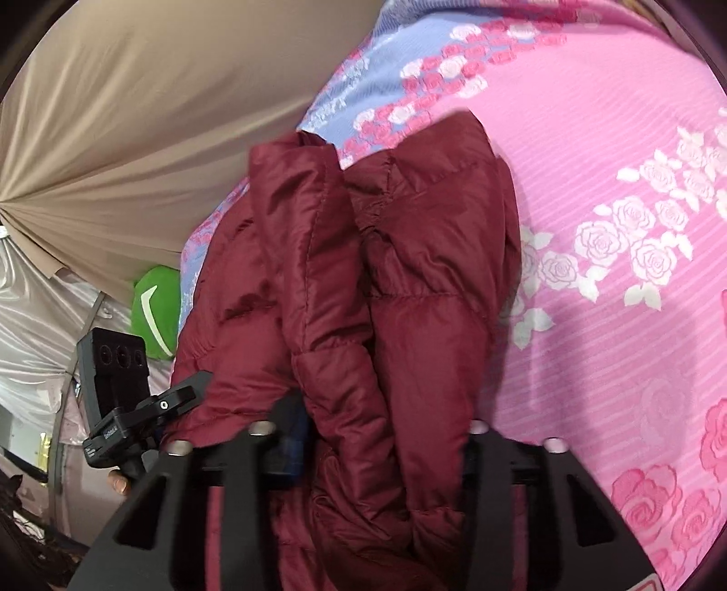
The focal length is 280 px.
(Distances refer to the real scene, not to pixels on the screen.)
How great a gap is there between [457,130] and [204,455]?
0.183 metres

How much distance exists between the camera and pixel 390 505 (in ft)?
0.254

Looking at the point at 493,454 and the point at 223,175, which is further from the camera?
the point at 223,175

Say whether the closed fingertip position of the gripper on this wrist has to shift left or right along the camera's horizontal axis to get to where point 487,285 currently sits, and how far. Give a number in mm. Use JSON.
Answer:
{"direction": "right", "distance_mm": 41}

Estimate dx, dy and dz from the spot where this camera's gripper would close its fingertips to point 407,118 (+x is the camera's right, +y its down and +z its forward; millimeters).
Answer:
(40, -227, 120)

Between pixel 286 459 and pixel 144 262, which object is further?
pixel 144 262

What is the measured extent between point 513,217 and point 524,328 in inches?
1.99

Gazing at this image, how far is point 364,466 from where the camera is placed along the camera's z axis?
7.8 centimetres

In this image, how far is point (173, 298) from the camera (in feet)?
2.766

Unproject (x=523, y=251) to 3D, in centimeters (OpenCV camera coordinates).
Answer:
(7.8, -2.4, 12.4)

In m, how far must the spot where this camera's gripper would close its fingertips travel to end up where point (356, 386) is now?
0.044

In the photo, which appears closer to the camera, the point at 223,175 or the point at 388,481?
the point at 388,481

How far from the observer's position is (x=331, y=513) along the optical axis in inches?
3.09

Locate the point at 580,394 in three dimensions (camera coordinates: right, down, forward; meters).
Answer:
(0.082, 0.037, 0.081)

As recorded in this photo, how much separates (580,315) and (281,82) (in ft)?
2.004

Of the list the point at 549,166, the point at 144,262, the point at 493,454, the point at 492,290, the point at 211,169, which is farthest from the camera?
the point at 144,262

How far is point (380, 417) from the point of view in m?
0.085

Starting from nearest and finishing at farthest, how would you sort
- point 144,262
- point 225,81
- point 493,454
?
point 493,454, point 225,81, point 144,262

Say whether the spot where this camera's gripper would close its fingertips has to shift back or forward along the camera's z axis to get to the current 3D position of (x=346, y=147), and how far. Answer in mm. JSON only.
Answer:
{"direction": "forward", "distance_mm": 184}

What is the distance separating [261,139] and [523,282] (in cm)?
62.7

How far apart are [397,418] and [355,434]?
0.015 meters

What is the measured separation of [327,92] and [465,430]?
1.866 ft

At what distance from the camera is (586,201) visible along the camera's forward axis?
0.104 m

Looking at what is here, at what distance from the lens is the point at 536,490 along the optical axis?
56 millimetres

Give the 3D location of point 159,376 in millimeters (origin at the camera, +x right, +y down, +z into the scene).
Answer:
(-830, 306, 849)

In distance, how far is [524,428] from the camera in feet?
0.305

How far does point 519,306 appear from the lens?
11.6cm
